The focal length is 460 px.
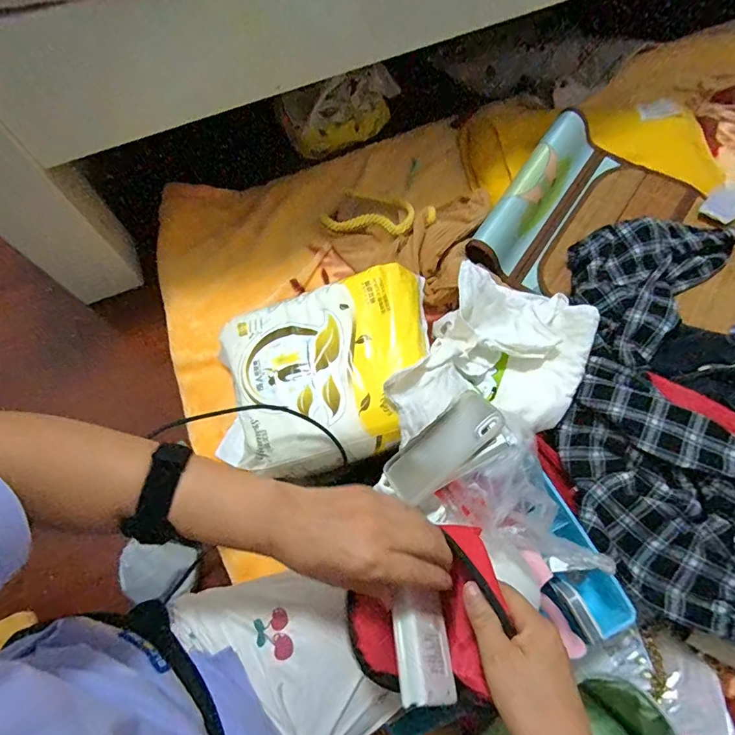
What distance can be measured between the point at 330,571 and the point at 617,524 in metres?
0.41

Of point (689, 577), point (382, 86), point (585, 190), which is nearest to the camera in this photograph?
point (689, 577)

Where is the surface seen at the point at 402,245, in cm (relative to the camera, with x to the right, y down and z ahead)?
(5.9, -20.7, 77.6)

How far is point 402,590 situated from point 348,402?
239 millimetres

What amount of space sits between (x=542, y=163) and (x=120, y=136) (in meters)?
0.65

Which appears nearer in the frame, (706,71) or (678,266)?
(678,266)

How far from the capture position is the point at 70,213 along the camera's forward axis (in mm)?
752

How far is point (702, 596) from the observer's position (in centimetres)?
52.3

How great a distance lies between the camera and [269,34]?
573 millimetres

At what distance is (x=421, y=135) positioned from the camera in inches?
37.29

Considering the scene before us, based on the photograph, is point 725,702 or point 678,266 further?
point 678,266

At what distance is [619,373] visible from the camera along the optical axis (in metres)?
0.62

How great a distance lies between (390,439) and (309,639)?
245 millimetres

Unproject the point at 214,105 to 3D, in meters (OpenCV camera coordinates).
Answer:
(-0.214, -0.366, 0.639)

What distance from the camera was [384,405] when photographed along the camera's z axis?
55.5 centimetres

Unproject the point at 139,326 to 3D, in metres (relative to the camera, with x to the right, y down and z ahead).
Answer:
(-0.434, -0.077, 0.869)

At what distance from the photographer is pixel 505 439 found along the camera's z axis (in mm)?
521

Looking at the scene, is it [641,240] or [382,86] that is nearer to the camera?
[641,240]

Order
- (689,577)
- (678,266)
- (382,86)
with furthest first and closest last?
(382,86) > (678,266) > (689,577)

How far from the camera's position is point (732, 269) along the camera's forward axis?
0.71m

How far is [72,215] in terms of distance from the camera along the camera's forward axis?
75.9cm

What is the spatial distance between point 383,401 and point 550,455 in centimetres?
25.8

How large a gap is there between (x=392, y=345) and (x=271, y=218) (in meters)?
0.45
